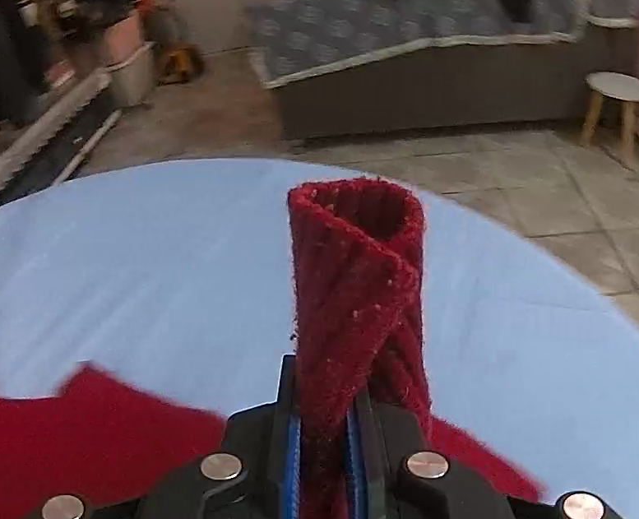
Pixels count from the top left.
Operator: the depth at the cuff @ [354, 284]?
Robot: Approx. 0.099 meters.
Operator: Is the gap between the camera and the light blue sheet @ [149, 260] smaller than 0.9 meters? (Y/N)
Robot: Y.
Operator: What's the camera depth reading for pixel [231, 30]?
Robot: Approx. 3.698 meters.
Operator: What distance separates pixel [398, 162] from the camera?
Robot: Approx. 2.067 meters.
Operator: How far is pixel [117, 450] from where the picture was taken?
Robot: Approx. 0.324 meters.
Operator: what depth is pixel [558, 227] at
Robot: Approx. 1.597 meters.
